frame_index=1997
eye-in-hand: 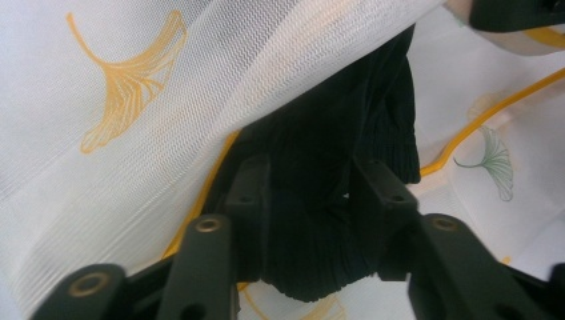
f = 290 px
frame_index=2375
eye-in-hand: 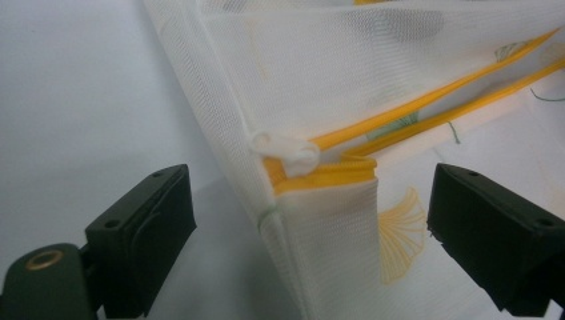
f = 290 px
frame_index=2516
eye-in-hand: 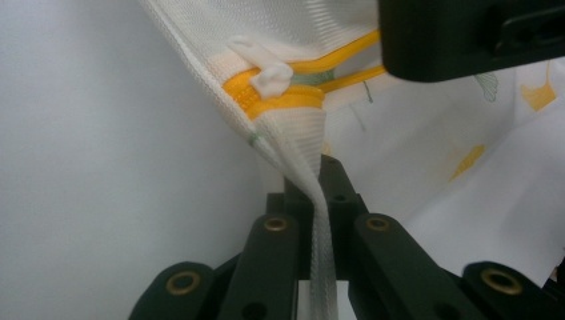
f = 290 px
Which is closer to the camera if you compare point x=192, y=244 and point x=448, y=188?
point x=192, y=244
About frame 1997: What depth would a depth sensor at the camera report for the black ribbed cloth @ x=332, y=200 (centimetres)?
12.7
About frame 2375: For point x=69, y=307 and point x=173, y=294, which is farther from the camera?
point x=173, y=294
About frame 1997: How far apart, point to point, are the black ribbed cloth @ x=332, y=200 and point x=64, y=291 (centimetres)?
9.7
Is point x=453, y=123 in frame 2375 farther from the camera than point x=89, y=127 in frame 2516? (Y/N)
Y
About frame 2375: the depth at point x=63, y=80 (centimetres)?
11.3
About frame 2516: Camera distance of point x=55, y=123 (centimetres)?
10.0
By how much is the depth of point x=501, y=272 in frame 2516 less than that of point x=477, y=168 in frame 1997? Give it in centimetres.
13.8
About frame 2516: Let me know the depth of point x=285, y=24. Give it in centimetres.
13.8
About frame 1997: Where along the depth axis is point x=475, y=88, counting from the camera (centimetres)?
21.3
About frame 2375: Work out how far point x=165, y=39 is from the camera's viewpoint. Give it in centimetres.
11.9
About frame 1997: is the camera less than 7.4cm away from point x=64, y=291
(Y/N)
Y
